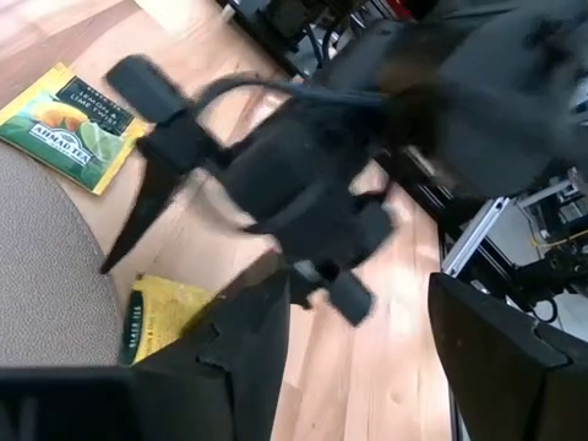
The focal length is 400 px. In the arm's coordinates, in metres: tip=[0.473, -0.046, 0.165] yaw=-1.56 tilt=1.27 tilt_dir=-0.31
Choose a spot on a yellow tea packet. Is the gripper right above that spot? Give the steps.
Yellow tea packet: pixel (61, 123)
Going straight down, the gripper lands at: (110, 430)
Offset right in the image: about -0.096 m
Offset up in the image: about 0.151 m
Image right, in the arm's axes = (cos(yaw), sin(yaw)) = (cos(-1.56), sin(-1.56)) = (0.011, -1.000)
Image up, in the arm's axes = (-sin(yaw), cos(yaw)) = (1.000, 0.011)
Move = offset right * image right + offset up * image up = -0.096 * (0.011, -1.000) + 0.151 * (1.000, 0.011) = (0.150, 0.098) m
New position = tip + move = (0.473, -0.046) + (0.150, 0.098) = (0.623, 0.052) m
Distance to move = sqrt(0.150^2 + 0.098^2) = 0.179 m
Lined up (within 0.02 m)? 0.179 >= 0.02, so no
